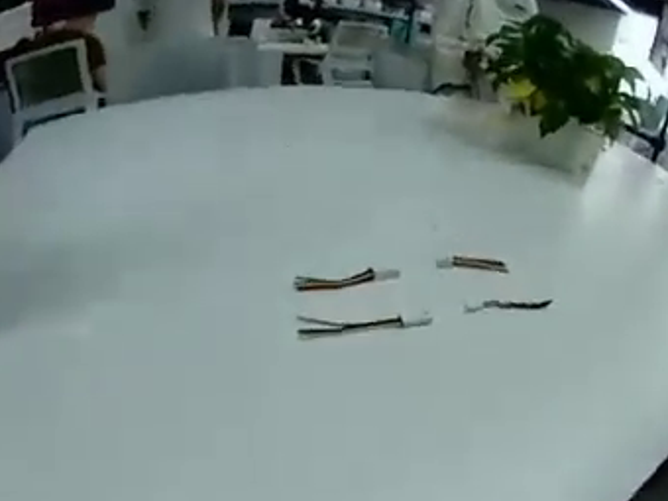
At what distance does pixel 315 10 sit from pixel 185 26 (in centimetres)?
261.4

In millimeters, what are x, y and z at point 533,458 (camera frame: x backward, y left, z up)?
(-209, -123, -123)

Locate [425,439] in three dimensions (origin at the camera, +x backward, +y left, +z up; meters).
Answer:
(-0.220, -0.053, -0.109)

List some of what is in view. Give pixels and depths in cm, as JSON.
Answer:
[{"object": "white table", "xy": [136, 376], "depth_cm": 24.2}]

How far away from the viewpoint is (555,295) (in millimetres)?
369

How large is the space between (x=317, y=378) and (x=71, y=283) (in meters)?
0.242

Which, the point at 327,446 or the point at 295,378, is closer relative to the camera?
the point at 327,446

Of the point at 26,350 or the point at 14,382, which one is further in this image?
the point at 26,350

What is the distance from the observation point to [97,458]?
0.613 feet

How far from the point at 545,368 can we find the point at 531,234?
0.243 meters

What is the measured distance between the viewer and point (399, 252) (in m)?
0.397

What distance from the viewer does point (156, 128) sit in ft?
2.422

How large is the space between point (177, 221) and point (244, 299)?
0.518ft

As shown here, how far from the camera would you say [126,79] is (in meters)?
1.028

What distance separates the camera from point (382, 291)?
1.117 ft

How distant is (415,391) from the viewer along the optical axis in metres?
0.251

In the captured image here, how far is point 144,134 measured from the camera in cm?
70.4

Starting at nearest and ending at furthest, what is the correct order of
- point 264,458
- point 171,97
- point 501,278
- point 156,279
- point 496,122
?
1. point 264,458
2. point 156,279
3. point 501,278
4. point 496,122
5. point 171,97
